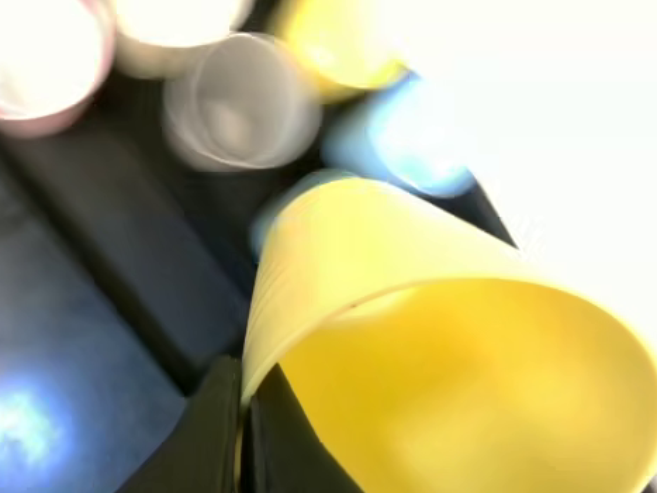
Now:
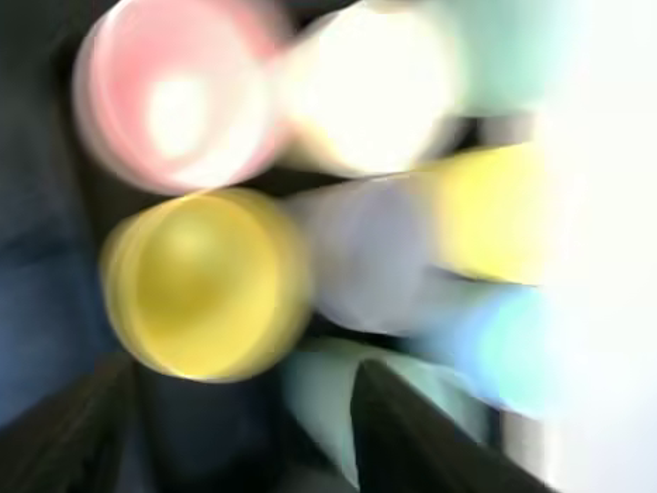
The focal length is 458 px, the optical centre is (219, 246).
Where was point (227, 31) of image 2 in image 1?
out of view
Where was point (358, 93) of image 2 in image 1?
out of view
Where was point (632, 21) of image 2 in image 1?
out of view
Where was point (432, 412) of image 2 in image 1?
on the gripper
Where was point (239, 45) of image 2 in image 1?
out of view
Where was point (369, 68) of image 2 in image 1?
out of view
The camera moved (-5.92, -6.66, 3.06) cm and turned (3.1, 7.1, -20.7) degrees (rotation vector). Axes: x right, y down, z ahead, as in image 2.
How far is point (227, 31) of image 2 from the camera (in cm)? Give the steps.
In image 1: out of view, so can't triangulate
Depth ≈ 19.2 cm
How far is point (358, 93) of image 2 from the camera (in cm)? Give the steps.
In image 1: out of view, so can't triangulate
Depth ≈ 22.6 cm
